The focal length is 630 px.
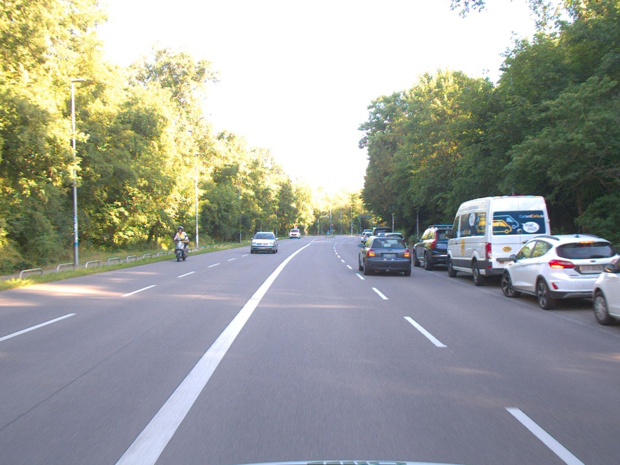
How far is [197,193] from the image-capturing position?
5998cm

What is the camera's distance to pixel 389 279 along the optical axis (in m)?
20.6

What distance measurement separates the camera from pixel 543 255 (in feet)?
44.3

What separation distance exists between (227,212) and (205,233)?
17.9ft

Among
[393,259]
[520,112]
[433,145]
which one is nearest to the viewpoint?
[393,259]

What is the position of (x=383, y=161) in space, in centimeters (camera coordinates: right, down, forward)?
(788, -720, 6663)

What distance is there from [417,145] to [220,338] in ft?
128

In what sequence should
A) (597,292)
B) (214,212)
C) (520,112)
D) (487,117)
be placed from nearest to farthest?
1. (597,292)
2. (520,112)
3. (487,117)
4. (214,212)

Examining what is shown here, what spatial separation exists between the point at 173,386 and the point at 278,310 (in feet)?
19.5

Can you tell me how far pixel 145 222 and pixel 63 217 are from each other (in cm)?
1982

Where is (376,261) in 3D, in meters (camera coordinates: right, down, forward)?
(2.28, 0.96, 21.49)

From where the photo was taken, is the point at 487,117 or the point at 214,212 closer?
the point at 487,117

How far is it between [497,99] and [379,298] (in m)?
13.8

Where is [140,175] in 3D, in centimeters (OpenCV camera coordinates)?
(-1180, -380, 4377)

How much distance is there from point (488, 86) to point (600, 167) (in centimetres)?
720

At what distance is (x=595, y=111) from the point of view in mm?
19849

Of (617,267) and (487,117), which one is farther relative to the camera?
(487,117)

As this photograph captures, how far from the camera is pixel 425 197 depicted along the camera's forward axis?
143 ft

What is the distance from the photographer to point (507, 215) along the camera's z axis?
17887mm

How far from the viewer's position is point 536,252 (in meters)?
14.0

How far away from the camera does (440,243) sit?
84.2ft

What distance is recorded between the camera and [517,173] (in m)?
23.9

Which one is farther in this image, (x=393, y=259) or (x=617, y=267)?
(x=393, y=259)
